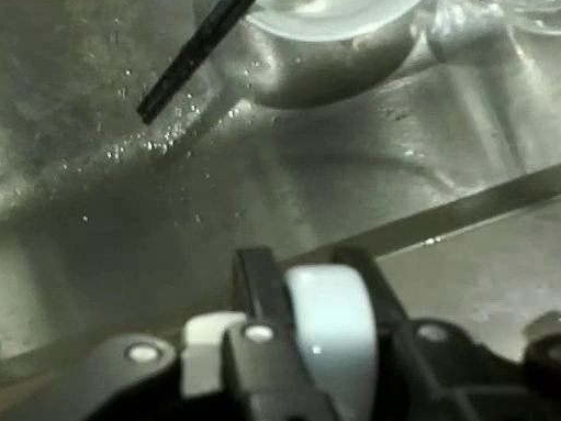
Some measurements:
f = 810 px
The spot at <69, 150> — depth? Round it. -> about 41 cm
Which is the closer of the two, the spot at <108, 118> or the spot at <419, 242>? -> the spot at <419, 242>
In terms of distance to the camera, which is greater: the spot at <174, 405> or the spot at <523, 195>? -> the spot at <523, 195>
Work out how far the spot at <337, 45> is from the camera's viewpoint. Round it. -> about 41 cm
